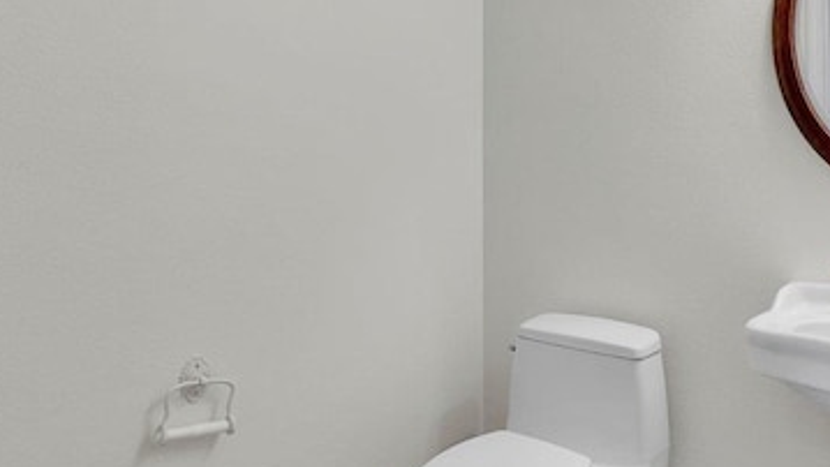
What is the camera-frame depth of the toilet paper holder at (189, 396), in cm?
135.2
